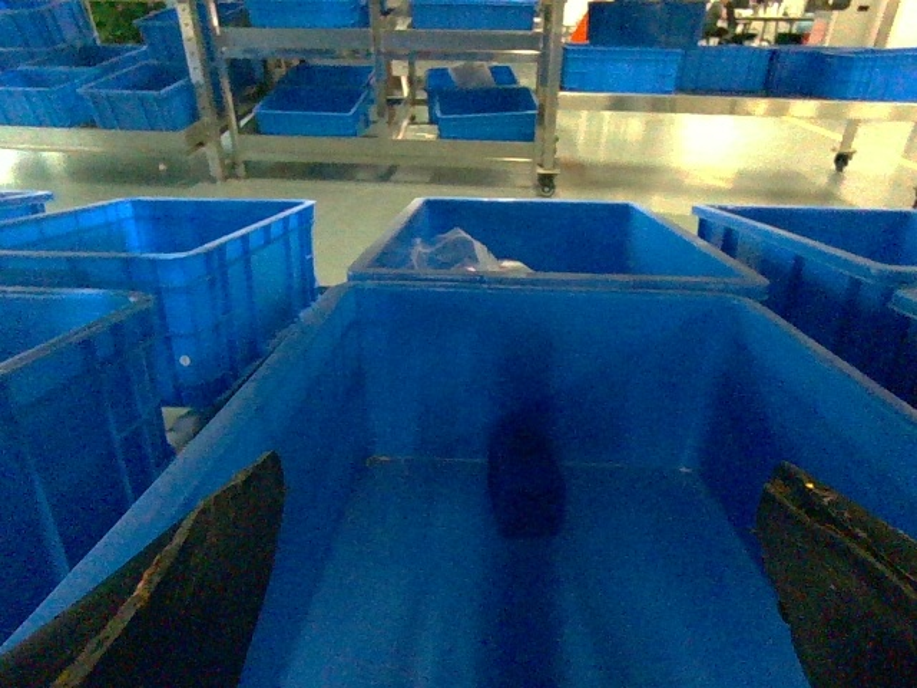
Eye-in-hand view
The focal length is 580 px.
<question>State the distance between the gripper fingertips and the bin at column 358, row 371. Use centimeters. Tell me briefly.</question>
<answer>Distance is 38.5 cm.</answer>
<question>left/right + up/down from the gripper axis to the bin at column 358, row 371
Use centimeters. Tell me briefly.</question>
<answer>Move 9.7 cm to the left and 17.9 cm down.</answer>
